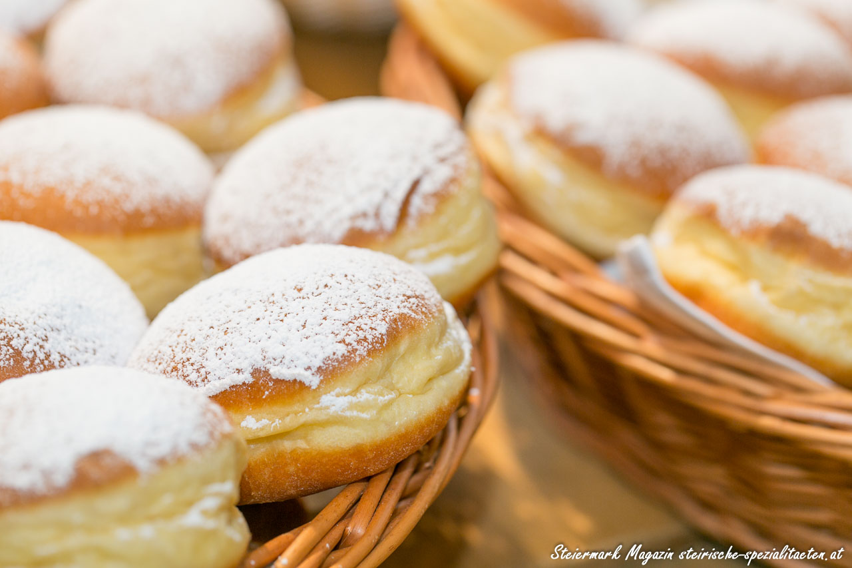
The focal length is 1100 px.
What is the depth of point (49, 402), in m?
0.257
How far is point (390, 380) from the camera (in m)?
0.295
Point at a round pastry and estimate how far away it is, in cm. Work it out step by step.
Position in the image: (316, 362)
Endpoints: (140, 342), (467, 380)
Size in pixels = √((467 − 140)² + (380 − 342)²) = 329 px
True size ≈ 8.7 cm
Depth = focal length × true size ÷ size in pixels = 1100 × 8.7 ÷ 329 = 29.1 cm
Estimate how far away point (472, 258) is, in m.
0.353
